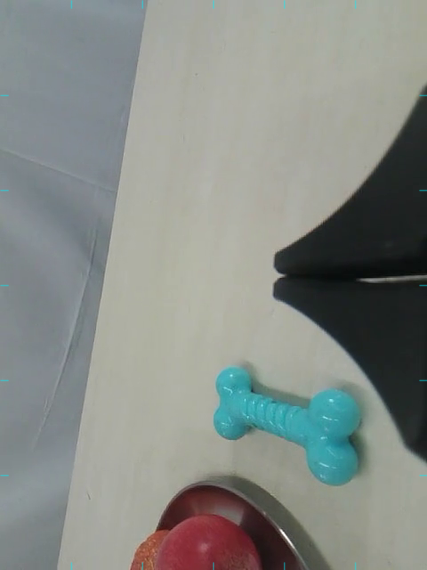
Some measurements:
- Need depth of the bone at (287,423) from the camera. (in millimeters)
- 315 mm
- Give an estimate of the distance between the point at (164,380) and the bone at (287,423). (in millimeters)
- 215 mm
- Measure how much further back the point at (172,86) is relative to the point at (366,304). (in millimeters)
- 497 mm
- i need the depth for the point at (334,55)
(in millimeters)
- 352 mm
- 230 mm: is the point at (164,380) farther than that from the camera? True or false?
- true
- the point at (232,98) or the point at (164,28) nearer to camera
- the point at (232,98)
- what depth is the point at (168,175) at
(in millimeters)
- 548 mm
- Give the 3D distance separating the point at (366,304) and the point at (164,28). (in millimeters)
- 642 mm
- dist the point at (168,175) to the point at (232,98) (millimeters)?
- 129 mm
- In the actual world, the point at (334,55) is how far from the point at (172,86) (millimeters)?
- 268 mm
